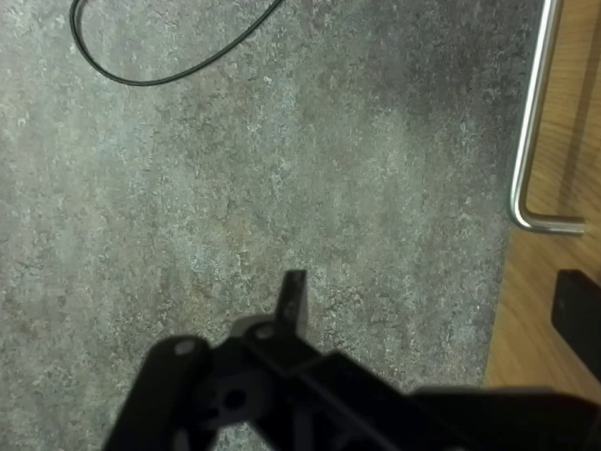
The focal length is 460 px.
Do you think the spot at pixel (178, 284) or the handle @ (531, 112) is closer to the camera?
The handle @ (531, 112)
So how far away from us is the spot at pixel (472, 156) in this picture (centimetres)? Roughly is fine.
91 centimetres
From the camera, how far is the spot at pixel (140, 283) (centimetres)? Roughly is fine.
114 centimetres
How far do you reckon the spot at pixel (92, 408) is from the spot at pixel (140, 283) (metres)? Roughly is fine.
0.44 metres
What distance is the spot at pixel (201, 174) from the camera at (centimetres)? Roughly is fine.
102 centimetres
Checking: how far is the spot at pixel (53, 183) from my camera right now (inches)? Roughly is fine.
43 inches
